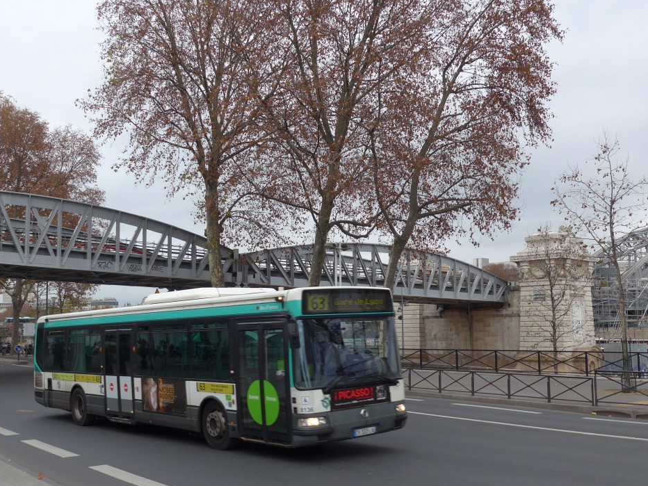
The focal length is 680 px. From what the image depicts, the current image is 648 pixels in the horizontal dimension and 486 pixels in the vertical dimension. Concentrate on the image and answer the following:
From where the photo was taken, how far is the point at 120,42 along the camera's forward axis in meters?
29.4

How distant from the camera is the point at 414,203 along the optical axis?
1063 inches

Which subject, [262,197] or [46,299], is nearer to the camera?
[262,197]

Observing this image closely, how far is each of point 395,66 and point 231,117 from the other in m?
7.06

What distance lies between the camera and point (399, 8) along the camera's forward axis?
26.3 metres

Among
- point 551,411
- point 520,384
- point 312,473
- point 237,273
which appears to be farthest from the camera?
point 237,273

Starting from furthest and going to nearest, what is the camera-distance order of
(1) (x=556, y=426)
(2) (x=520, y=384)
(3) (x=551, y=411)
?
(2) (x=520, y=384), (3) (x=551, y=411), (1) (x=556, y=426)

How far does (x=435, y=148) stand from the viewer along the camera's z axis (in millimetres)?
27222

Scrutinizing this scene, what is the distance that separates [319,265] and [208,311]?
16.8m

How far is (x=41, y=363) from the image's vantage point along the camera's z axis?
16424 millimetres

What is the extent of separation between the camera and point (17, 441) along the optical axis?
12302mm

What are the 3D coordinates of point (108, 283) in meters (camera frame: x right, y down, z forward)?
(-12.22, 2.29, 38.05)

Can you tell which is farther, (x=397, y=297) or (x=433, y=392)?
(x=397, y=297)

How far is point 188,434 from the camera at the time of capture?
1312 cm

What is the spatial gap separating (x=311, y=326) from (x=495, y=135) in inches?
703

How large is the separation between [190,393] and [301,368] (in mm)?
2880

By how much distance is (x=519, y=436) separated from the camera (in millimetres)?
12534

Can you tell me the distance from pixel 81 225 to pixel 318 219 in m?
11.7

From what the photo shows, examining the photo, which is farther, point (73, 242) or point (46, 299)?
point (46, 299)

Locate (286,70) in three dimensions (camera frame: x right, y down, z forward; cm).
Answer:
(-155, -701, 2795)

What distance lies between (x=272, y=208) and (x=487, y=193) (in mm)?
9562

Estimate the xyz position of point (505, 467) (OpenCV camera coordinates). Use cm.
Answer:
(251, 312, 949)

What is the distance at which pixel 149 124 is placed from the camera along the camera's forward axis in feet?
96.0
